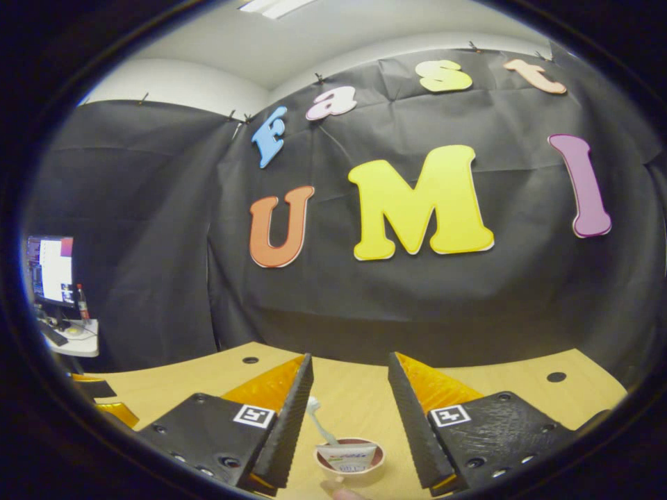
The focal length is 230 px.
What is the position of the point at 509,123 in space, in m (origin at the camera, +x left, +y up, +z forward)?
(-0.513, 0.448, 0.397)

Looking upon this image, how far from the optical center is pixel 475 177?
0.462 metres

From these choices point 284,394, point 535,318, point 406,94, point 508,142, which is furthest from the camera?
point 406,94

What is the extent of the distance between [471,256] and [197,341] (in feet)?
3.597

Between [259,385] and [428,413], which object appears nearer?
[428,413]

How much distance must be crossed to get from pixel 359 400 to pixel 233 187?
1119 millimetres

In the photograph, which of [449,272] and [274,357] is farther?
[274,357]

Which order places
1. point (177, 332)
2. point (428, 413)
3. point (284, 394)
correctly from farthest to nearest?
point (177, 332)
point (284, 394)
point (428, 413)

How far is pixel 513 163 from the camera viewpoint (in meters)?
0.399

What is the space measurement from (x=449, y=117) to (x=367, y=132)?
28.5 cm

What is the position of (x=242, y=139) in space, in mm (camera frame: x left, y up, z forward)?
(556, 749, 1099)

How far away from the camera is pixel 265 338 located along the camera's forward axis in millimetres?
759

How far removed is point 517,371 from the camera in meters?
0.331

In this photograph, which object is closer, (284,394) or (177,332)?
(284,394)

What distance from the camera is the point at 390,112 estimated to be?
62.7 cm

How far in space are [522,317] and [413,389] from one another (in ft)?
1.667

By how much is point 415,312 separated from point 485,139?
1.916ft

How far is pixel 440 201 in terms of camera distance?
507mm

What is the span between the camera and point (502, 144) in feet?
1.367

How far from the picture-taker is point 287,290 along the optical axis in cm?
70.9

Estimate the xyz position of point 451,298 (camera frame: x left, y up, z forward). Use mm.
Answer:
(-276, -129, 461)

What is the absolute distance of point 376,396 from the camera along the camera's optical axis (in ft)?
1.306

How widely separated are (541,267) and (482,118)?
52.7cm
